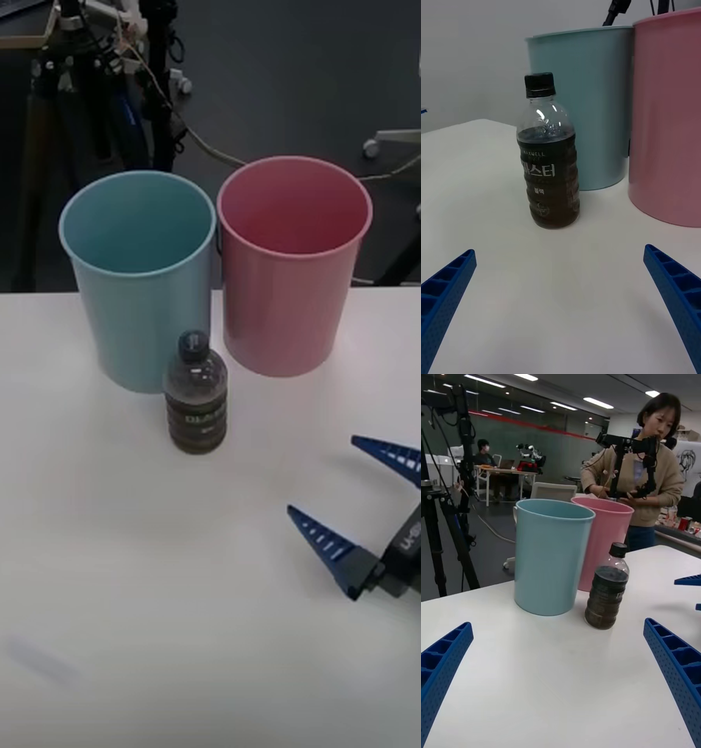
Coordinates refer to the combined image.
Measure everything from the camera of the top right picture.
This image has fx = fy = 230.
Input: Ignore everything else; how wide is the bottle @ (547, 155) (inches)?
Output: approx. 2.5 inches
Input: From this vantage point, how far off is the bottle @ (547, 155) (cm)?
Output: approx. 24.5 centimetres
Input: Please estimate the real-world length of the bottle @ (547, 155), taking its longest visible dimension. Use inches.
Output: approx. 7.2 inches
